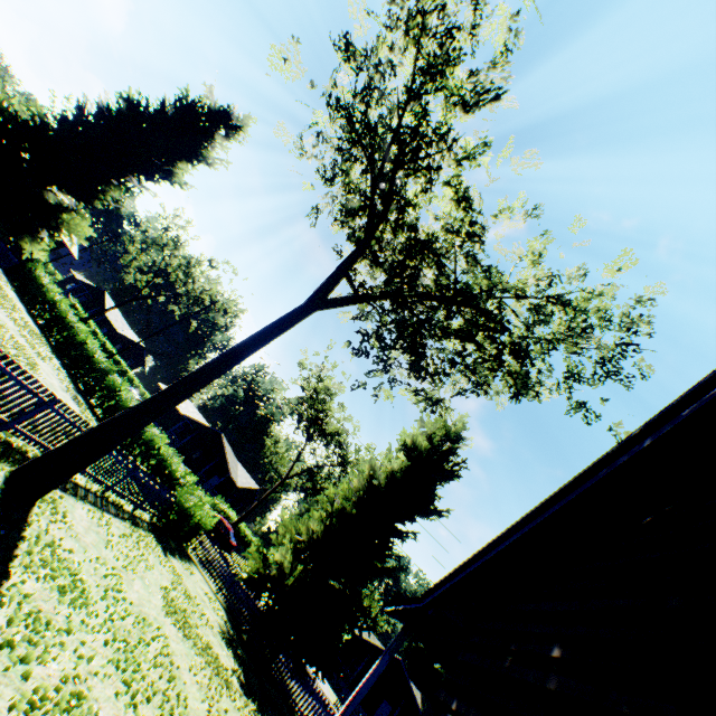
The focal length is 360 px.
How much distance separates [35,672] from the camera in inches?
188

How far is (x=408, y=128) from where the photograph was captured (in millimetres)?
9695

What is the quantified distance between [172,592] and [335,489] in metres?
9.79

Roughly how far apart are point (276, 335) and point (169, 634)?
8.49m

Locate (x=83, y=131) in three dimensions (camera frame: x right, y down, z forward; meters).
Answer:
(-17.23, -14.21, 22.45)

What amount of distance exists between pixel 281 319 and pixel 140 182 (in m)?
21.0

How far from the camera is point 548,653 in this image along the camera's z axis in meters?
3.05

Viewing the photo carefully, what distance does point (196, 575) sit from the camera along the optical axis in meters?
16.5

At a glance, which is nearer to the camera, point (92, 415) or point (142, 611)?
point (142, 611)

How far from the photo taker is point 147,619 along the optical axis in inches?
349

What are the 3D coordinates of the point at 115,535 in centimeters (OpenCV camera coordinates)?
(-731, 535, 1080)

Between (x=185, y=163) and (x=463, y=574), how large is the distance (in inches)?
1243

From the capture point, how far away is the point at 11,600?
520 centimetres

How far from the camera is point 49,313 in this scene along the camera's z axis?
26.0m

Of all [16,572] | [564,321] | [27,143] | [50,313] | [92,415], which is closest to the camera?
[16,572]

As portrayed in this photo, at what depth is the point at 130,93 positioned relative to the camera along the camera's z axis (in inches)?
976

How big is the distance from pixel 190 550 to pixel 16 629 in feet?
52.4

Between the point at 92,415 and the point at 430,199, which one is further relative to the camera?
the point at 92,415

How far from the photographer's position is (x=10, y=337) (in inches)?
605

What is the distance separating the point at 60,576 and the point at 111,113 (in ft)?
88.6

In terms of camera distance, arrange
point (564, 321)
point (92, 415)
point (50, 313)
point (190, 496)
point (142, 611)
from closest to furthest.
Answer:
point (142, 611), point (564, 321), point (190, 496), point (92, 415), point (50, 313)

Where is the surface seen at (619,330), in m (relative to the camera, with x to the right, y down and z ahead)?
(11.10, -1.17, 15.22)

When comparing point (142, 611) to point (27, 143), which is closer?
point (142, 611)
